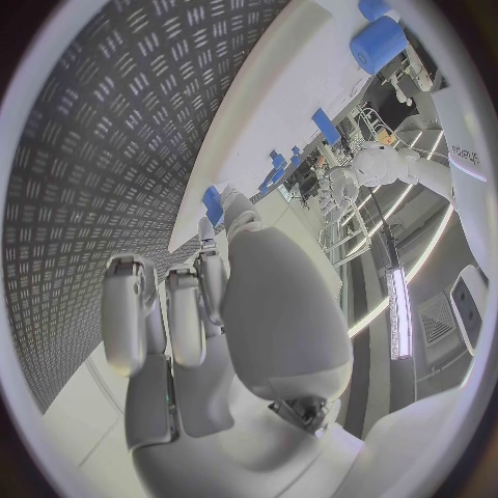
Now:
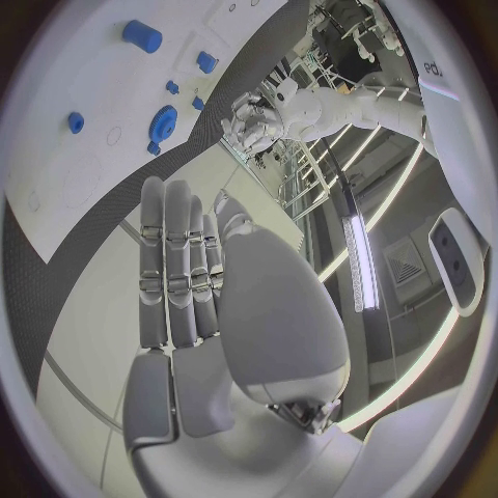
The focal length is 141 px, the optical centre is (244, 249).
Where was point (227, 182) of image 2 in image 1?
[276, 220]
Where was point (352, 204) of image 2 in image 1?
[394, 256]
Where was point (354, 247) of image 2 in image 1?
[394, 300]
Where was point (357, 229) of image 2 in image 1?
[398, 282]
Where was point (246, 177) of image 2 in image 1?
[296, 220]
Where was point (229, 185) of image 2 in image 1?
[280, 224]
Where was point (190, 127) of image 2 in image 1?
hidden
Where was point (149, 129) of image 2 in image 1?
[265, 173]
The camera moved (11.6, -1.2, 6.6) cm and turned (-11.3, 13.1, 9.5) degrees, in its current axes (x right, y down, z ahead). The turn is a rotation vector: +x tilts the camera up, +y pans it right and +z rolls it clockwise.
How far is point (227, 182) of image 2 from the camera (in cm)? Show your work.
In image 1: (276, 220)
Lens distortion: too large to triangulate
Depth ~ 115.2 cm
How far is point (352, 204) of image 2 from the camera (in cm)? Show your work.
In image 1: (394, 256)
Lens distortion: too large to triangulate
Depth ~ 59.2 cm
